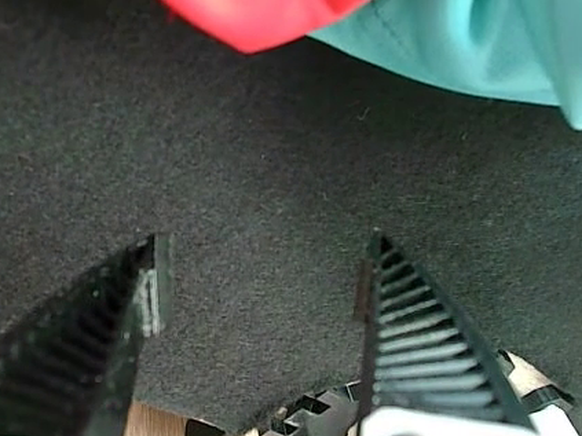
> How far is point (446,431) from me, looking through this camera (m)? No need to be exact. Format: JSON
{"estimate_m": 0.08}
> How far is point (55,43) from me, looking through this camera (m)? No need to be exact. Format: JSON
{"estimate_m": 0.16}
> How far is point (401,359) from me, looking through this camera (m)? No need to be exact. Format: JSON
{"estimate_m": 0.10}
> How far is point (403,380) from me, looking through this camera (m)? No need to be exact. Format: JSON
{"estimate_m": 0.09}
